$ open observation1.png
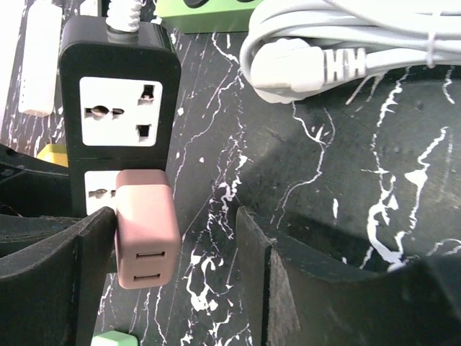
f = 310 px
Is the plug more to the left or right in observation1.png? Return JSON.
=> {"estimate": "left"}
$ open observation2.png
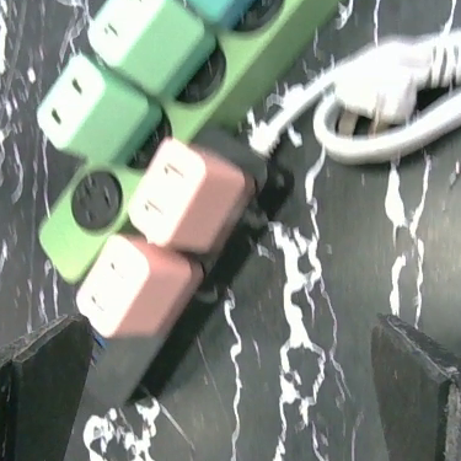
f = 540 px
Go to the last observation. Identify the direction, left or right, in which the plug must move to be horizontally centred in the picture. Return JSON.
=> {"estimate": "right"}
